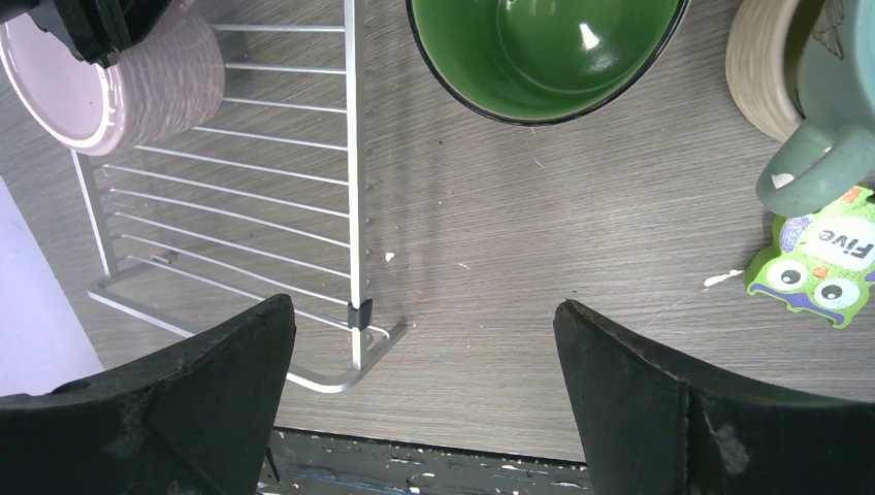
[request] How much space is there between your fingertips and the mug at 821,162?
[a] 0.07 m
[b] 0.12 m
[reply] [b] 0.12 m
